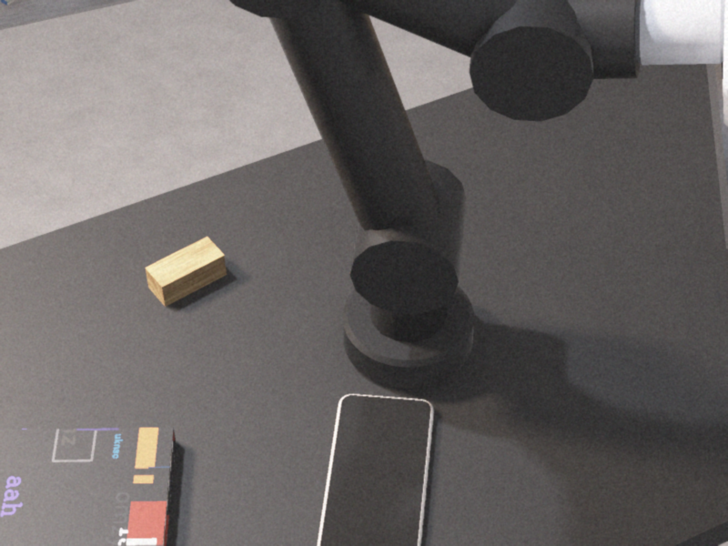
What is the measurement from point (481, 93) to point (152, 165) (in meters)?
1.76

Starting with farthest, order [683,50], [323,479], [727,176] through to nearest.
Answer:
[727,176]
[323,479]
[683,50]

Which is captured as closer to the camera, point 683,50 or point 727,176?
point 683,50

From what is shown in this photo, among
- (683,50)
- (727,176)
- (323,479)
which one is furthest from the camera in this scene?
(727,176)

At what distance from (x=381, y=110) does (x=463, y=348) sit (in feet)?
0.82

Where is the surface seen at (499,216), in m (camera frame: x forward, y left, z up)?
(1.359, -0.121, 0.051)

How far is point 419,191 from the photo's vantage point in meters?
1.11

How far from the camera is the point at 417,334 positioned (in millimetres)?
1208

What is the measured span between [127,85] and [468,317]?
1765 mm

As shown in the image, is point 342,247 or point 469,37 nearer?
point 469,37

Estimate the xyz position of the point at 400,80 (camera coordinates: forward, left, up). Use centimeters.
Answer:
(287.1, -7.0, 36.4)

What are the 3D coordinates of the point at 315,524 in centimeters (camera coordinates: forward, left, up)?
(114.0, 3.7, -18.9)

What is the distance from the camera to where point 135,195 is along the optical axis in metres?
2.67

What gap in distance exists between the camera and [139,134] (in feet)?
9.11

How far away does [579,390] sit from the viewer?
122.3 cm

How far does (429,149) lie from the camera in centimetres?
141.9

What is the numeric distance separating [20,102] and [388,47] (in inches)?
27.82

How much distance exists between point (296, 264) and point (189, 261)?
9.4cm

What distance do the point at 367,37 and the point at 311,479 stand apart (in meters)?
0.35

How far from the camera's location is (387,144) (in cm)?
107.0

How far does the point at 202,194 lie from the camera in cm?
138.2

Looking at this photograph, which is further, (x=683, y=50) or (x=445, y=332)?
(x=445, y=332)

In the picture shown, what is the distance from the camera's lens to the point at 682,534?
3.707 ft
